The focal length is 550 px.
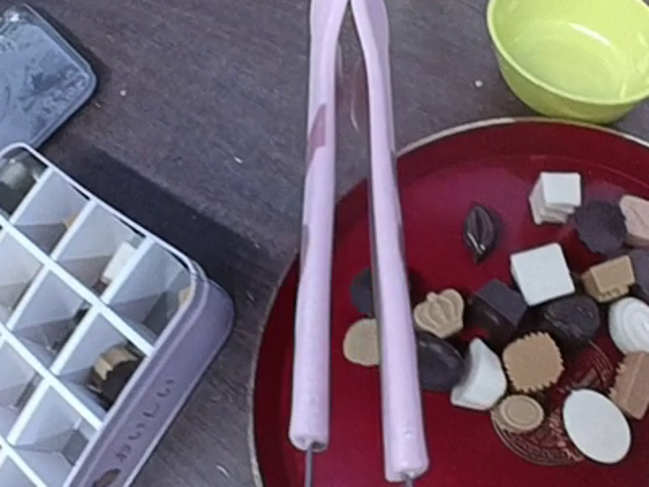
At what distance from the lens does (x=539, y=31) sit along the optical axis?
12.80 inches

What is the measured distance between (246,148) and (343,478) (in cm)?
20.5

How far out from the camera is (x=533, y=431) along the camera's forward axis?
0.808 feet

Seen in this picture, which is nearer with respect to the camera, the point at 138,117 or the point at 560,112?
the point at 560,112

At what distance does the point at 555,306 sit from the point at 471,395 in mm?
62

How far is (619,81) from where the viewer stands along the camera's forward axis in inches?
12.00

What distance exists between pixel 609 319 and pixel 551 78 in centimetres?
15.6

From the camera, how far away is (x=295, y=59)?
36.6 cm

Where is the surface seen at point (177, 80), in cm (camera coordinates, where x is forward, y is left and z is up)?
(37.6, 10.6, 11.8)

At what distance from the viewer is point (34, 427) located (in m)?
0.25

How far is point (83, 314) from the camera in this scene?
307mm

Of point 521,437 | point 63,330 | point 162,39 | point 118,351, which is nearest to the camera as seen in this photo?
point 521,437

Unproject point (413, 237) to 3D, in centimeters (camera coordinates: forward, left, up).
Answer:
(29.7, -4.8, 0.4)

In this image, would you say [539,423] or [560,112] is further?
[560,112]

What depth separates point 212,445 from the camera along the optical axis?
0.27m

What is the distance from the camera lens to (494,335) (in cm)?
25.6

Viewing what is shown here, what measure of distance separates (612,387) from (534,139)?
0.470 feet

